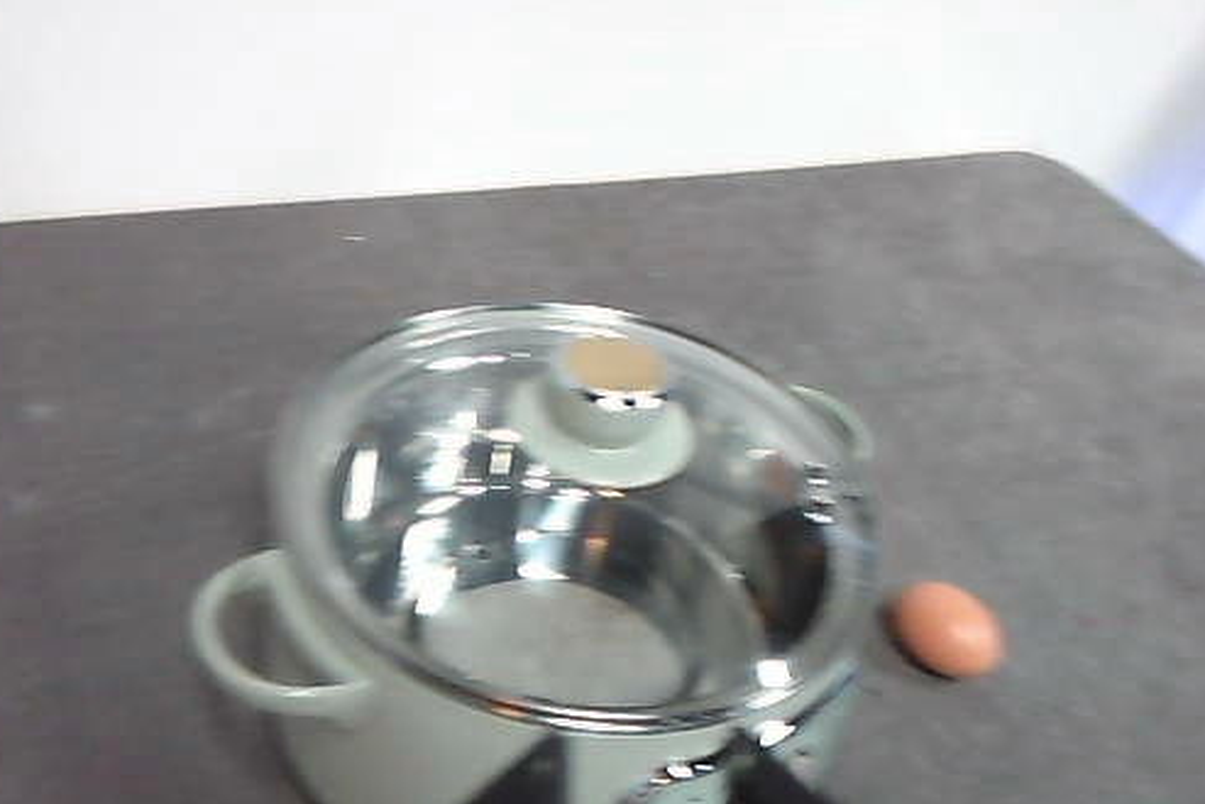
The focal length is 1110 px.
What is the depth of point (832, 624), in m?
0.426
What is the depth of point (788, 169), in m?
0.991
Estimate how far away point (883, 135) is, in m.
1.030
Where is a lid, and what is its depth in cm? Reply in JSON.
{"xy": [570, 514], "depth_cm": 53.8}
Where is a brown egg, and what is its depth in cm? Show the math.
Pixel: (947, 626)
Endpoints: (906, 589), (987, 670)
Size in the image = sqrt((987 - 906)^2 + (670 - 589)^2) = 115 px
True size ≈ 5.8 cm
Depth = focal length * true size / size in the image = 1110 * 5.8 / 115 = 56.0 cm
